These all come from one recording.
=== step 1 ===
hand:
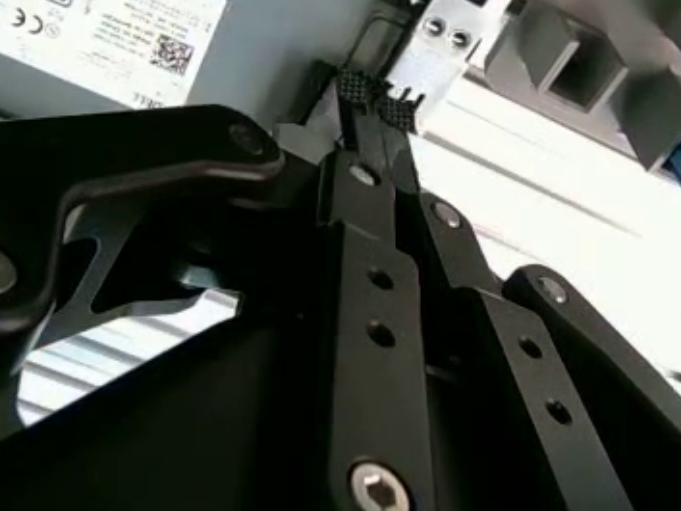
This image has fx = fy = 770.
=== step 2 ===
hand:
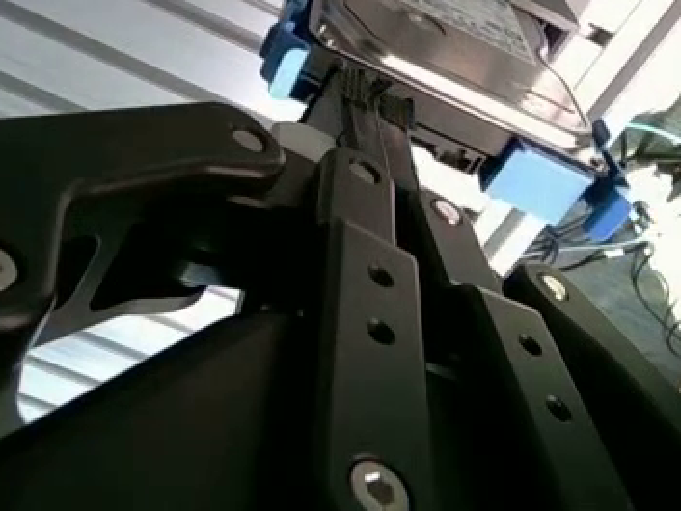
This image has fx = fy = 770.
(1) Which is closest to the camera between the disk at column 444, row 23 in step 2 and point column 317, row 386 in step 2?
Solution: Point column 317, row 386 in step 2.
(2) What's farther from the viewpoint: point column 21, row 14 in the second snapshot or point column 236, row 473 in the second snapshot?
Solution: Point column 21, row 14 in the second snapshot.
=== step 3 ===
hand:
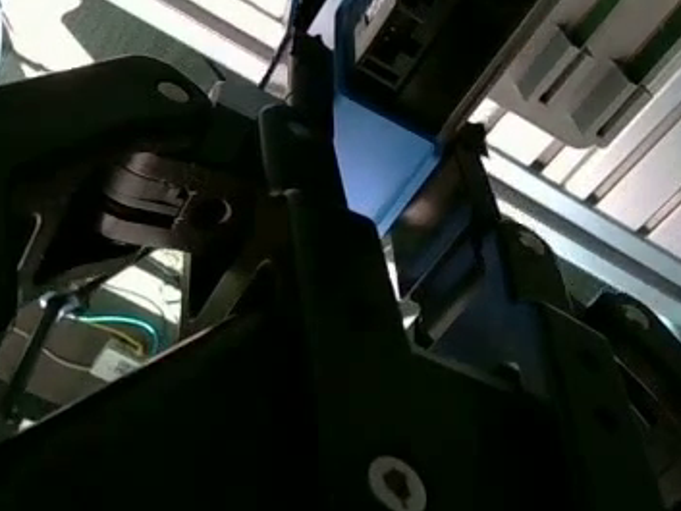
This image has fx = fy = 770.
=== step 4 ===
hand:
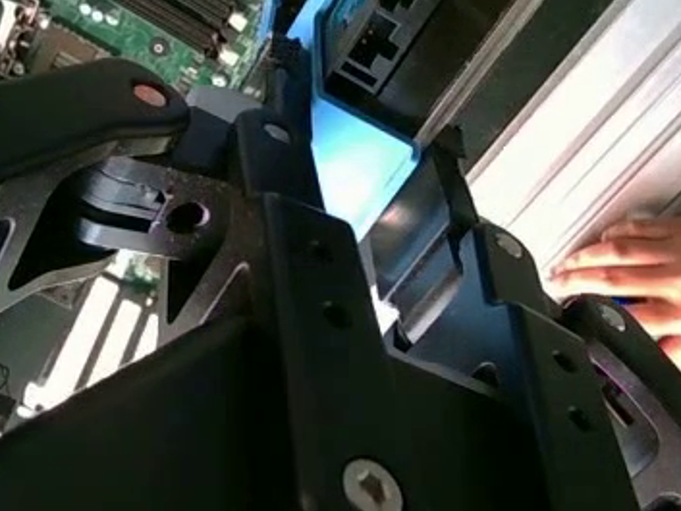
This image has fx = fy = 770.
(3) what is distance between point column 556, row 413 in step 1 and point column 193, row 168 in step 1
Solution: 2.2 inches.
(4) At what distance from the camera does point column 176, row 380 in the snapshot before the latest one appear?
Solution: 3.0 inches.
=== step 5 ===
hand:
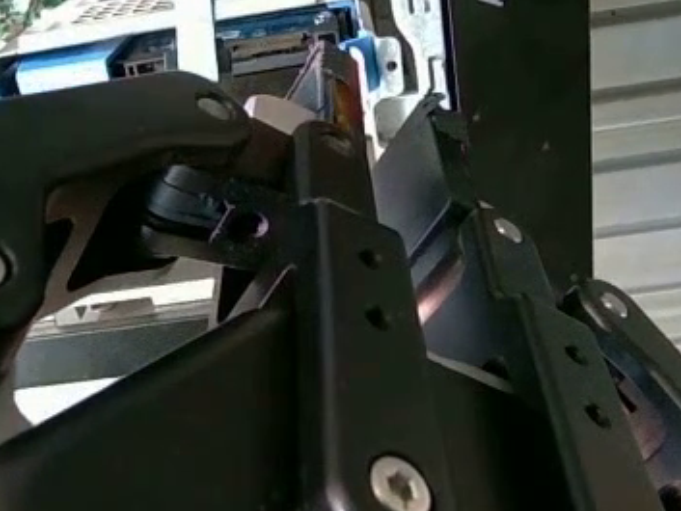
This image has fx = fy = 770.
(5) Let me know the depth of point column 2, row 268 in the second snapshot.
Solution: 2.8 inches.
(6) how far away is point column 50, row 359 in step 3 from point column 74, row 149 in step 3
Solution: 61.8 inches.
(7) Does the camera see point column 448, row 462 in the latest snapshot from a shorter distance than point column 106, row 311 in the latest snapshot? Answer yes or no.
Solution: Yes.
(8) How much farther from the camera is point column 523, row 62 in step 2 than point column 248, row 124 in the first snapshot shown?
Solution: 5.3 inches.
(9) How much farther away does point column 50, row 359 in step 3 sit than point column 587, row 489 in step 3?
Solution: 57.7 inches.
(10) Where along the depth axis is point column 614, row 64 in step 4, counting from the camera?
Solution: 17.1 inches.
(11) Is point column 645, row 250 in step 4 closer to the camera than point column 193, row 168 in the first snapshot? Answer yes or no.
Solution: No.
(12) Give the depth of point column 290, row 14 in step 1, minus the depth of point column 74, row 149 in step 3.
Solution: 4.2 inches.
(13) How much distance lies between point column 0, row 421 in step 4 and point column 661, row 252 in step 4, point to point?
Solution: 14.9 inches.
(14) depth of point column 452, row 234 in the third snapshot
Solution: 5.2 inches.
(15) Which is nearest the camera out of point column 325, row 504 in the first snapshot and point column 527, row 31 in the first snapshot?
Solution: Point column 325, row 504 in the first snapshot.
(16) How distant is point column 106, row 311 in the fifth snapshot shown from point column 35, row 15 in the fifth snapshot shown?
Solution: 7.0 inches.
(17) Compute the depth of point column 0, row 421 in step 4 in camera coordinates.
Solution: 14.9 inches.
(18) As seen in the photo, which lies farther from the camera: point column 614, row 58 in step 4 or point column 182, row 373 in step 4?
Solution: Point column 614, row 58 in step 4.
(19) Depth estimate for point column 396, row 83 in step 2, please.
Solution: 8.3 inches.
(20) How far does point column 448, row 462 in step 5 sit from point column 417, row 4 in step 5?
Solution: 5.7 inches.
